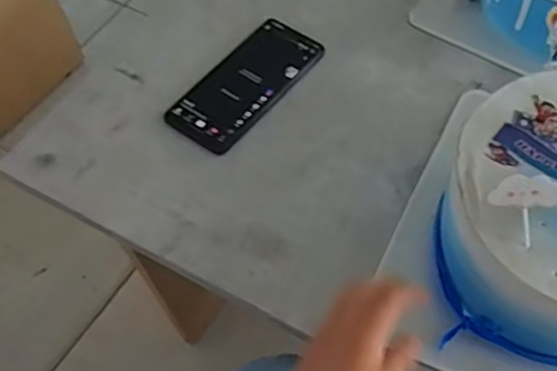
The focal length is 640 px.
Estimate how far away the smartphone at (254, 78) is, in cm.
60.4
